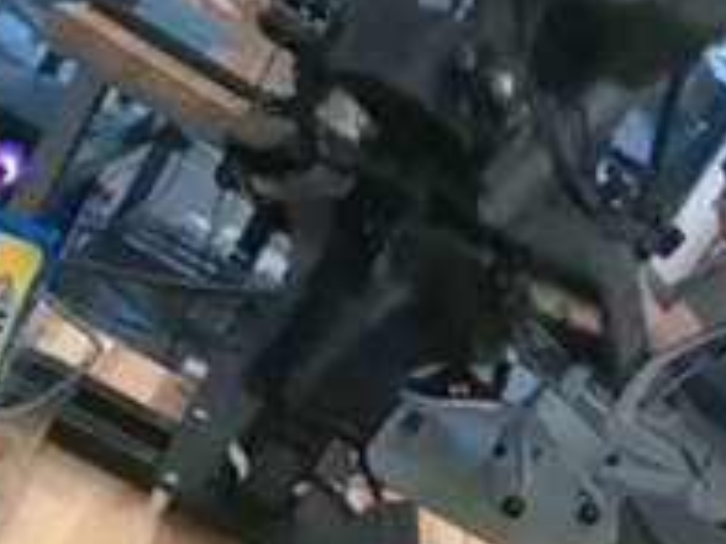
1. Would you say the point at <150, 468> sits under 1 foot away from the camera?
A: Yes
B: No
B
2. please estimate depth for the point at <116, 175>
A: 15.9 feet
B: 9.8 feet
B
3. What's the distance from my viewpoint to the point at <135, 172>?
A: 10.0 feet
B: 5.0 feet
A
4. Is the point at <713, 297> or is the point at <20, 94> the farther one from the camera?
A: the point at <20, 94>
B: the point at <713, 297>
B
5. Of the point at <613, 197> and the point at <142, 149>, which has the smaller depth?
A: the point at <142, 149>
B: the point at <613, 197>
B
